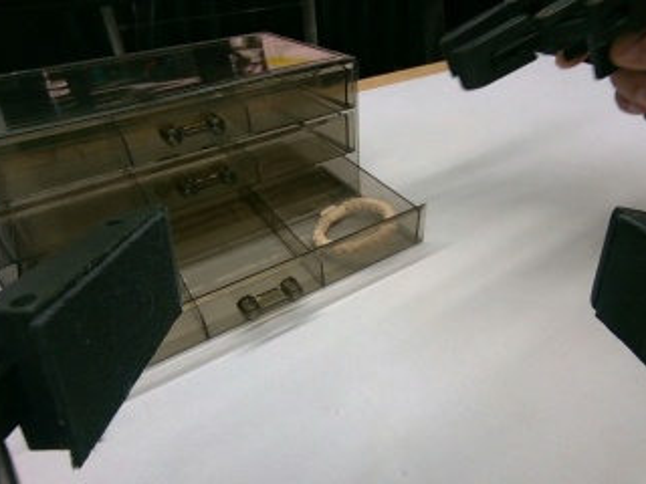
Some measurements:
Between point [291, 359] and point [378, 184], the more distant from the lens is point [378, 184].
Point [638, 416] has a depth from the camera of 18.1 cm.
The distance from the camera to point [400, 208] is 30.8 cm.
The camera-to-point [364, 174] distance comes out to 33.3 cm.
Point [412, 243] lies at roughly 29.4 cm from the camera.
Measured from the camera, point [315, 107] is 29.7 cm away.
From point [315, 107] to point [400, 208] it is 9.0 cm.
